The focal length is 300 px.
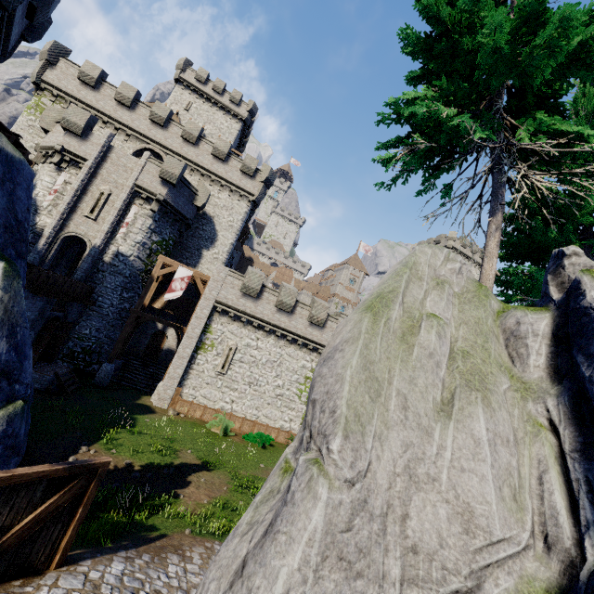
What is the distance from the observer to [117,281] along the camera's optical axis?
73.3 feet

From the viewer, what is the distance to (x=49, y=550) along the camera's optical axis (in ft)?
17.5

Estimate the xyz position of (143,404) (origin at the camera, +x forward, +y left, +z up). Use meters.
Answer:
(19.56, 10.12, -7.06)

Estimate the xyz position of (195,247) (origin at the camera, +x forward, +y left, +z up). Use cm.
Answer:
(2817, 964, 471)

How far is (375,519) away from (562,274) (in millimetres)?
3562

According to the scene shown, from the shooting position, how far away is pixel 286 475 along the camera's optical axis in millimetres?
2393

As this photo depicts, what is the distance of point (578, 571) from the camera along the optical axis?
1836 mm

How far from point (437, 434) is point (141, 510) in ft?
35.1

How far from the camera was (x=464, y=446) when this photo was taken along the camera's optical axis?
2.26 meters

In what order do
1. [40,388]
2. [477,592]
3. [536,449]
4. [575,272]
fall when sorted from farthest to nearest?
[40,388], [575,272], [536,449], [477,592]

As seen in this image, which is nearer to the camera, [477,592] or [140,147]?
[477,592]

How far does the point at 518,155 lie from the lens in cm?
690

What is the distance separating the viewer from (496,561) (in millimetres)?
1876

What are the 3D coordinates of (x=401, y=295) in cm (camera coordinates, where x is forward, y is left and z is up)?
(352, -124, 2)

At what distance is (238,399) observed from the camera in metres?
22.6

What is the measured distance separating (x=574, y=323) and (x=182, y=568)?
31.1ft

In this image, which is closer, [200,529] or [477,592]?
[477,592]

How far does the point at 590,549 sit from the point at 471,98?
816cm

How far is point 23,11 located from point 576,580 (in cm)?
2107

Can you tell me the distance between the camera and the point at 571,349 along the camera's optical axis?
9.36 ft

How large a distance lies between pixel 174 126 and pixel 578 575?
34352mm

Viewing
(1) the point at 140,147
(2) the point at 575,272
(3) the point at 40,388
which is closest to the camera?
(2) the point at 575,272

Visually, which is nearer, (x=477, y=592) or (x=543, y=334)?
(x=477, y=592)
